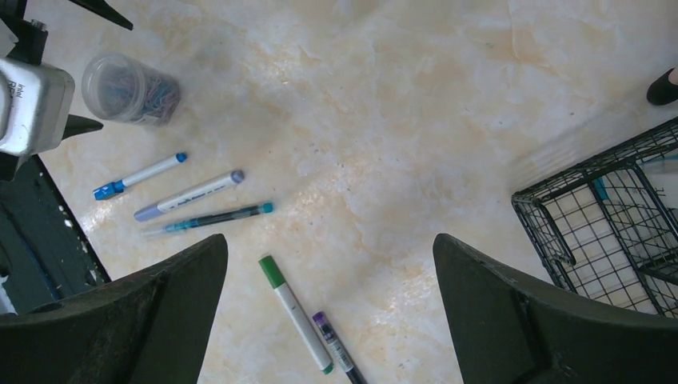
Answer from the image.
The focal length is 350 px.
The blue marker at (111, 190) never gets reached by a sideways scan starting at the image centre if the scan goes which way, right or left?
right
To make space for a caption beside the green marker at (312, 340), away from the blue marker at (111, 190), should the image be padded on the left or right edge?
right
